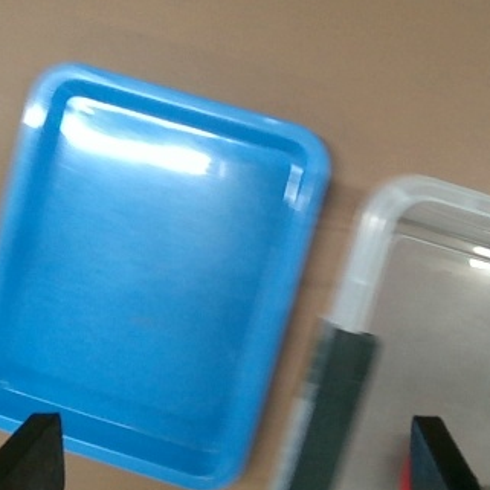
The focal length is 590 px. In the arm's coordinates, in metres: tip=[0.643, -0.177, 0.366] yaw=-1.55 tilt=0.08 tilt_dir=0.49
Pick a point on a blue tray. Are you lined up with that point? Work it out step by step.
Blue tray: pixel (157, 215)
Spot straight below the gripper: (277, 290)
Offset right in the picture ~ -0.109 m
Offset up in the picture ~ 0.067 m
Picture right, in the arm's axes = (cos(yaw), sin(yaw)) = (cos(-1.55), sin(-1.55)) = (0.021, -1.000)
Picture up, in the arm's axes = (-sin(yaw), cos(yaw)) = (1.000, 0.021)
Move = offset right * picture right + offset up * picture up = -0.109 * (0.021, -1.000) + 0.067 * (1.000, 0.021) = (0.065, 0.110) m
Target = tip + move = (0.643, -0.177) + (0.065, 0.110) = (0.708, -0.067) m
Length of the move = sqrt(0.065**2 + 0.110**2) = 0.128 m
Lined up (within 0.02 m)? 0.128 >= 0.02, so no
